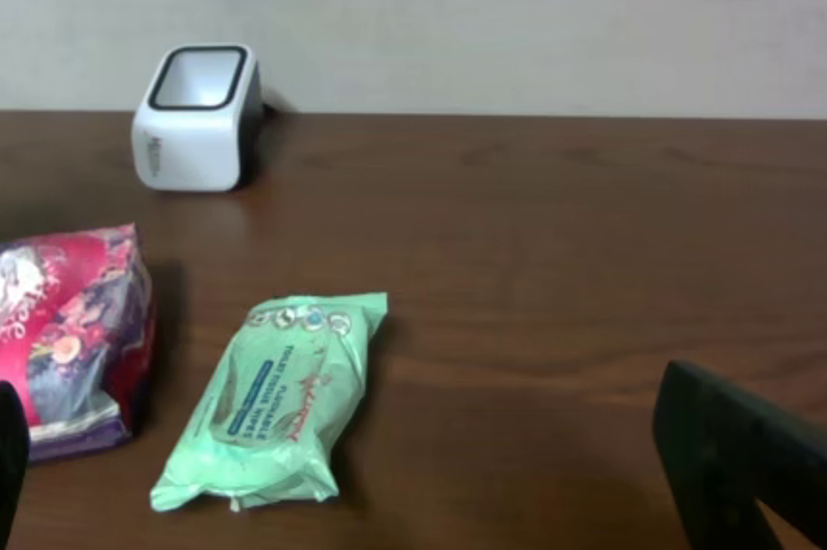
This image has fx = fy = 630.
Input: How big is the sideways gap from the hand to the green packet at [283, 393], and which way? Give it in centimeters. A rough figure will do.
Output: 2 centimeters to the left.
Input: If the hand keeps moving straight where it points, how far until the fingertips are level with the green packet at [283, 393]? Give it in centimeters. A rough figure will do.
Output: It's 15 centimeters.
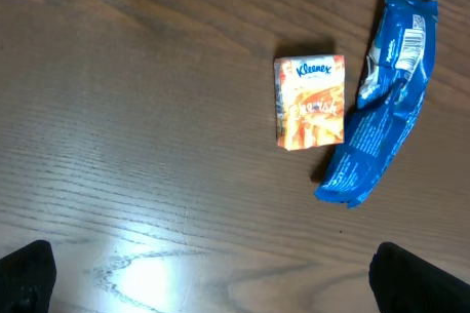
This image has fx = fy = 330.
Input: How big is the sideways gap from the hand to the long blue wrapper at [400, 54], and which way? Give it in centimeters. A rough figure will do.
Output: 15 centimeters to the right.
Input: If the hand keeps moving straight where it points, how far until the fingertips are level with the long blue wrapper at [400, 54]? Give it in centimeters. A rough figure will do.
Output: It's 20 centimeters.
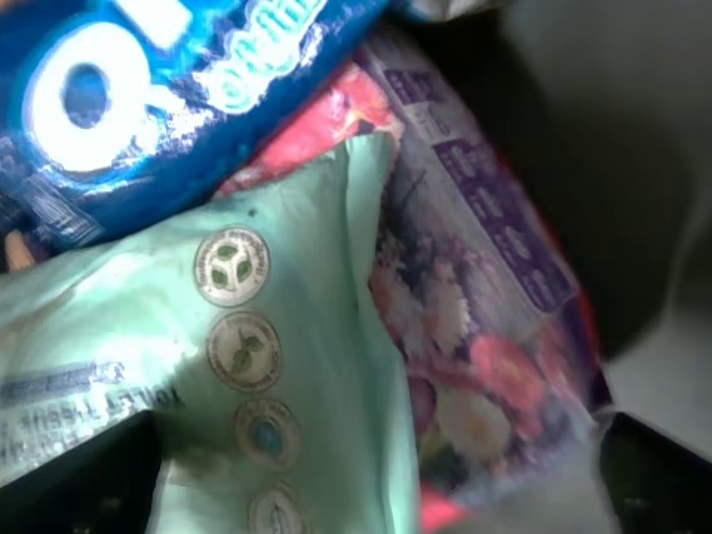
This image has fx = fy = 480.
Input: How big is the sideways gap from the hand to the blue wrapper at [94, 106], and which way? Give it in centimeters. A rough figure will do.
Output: 5 centimeters to the left.
